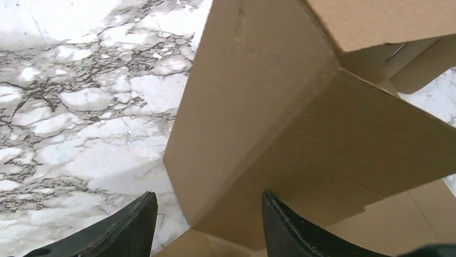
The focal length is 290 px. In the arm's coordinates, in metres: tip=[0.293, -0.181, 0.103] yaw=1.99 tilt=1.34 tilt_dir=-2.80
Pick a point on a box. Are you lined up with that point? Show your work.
Box: at (290, 128)
Spot straight below the gripper: (173, 234)
Offset right in the image ≈ 0.012 m
Offset up in the image ≈ 0.008 m
Image right, in the arm's axes = (cos(yaw), sin(yaw)) = (cos(1.99), sin(1.99)) = (-0.407, 0.913)
Image up, in the arm's axes = (-sin(yaw), cos(yaw)) = (-0.913, -0.407)
Move = offset right × image right + offset up × image up = 0.012 × (-0.407, 0.913) + 0.008 × (-0.913, -0.407) = (-0.012, 0.008) m
Goal = tip + move = (0.293, -0.181) + (-0.012, 0.008) = (0.281, -0.173) m
Length of the move = √((-0.012)² + 0.008²) = 0.014 m
Lined up (within 0.02 m)? 0.014 < 0.02, so yes
